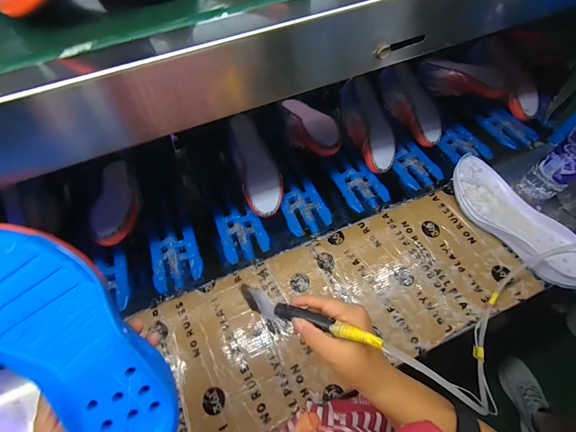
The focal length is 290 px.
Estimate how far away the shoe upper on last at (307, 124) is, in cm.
67.1
